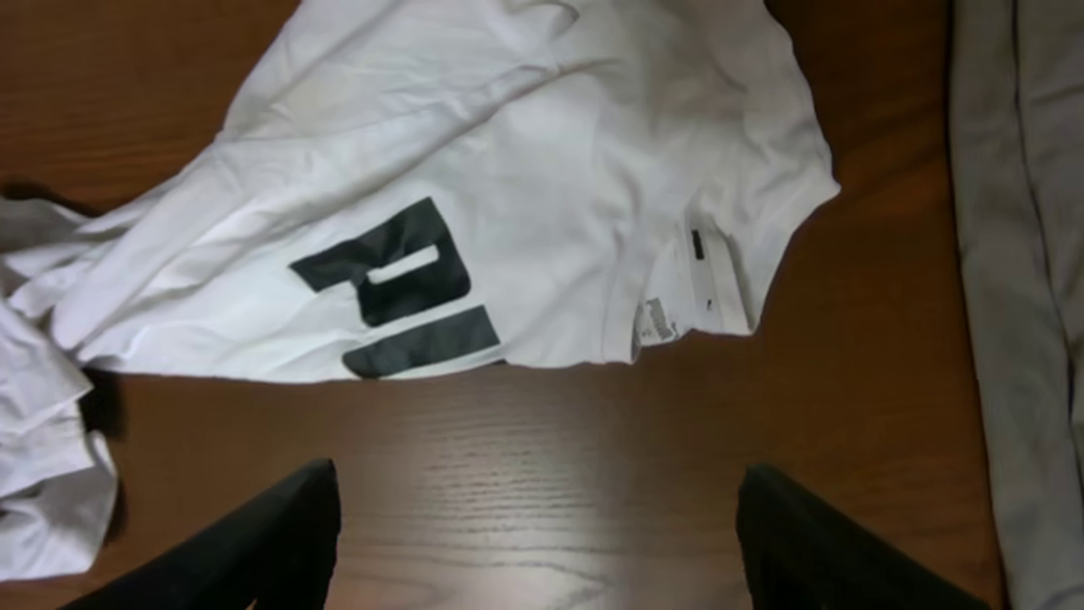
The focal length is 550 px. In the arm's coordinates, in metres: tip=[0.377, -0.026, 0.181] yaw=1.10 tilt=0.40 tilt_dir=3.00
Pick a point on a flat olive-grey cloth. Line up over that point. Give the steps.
Flat olive-grey cloth: pixel (1017, 255)
Where the gripper would land: (587, 358)
Error right in the image ~ 0.192 m
Error up in the image ~ 0.052 m
Image right, in the arm's axes = (cos(yaw), sin(yaw)) = (cos(1.10), sin(1.10)) = (0.454, 0.891)
Image up, in the arm's axes = (-sin(yaw), cos(yaw)) = (-0.891, 0.454)
Move = error right * image right + error up * image up = 0.192 * (0.454, 0.891) + 0.052 * (-0.891, 0.454) = (0.041, 0.195) m
Target = tip + move = (0.377, -0.026) + (0.041, 0.195) = (0.418, 0.169) m
Length of the move = sqrt(0.041**2 + 0.195**2) = 0.199 m
Lined up before the move (within 0.02 m)? 0.199 >= 0.02, so no
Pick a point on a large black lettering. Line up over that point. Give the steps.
Large black lettering: pixel (398, 305)
Where the gripper would land: (587, 358)
Error right in the image ~ -0.093 m
Error up in the image ~ 0.024 m
Image right, in the arm's axes = (cos(yaw), sin(yaw)) = (cos(1.10), sin(1.10)) = (0.454, 0.891)
Image up, in the arm's axes = (-sin(yaw), cos(yaw)) = (-0.891, 0.454)
Move = error right * image right + error up * image up = -0.093 * (0.454, 0.891) + 0.024 * (-0.891, 0.454) = (-0.064, -0.072) m
Target = tip + move = (0.377, -0.026) + (-0.064, -0.072) = (0.313, -0.098) m
Length of the move = sqrt((-0.064)**2 + (-0.072)**2) = 0.096 m
Lined up before the move (within 0.02 m)? 0.096 >= 0.02, so no
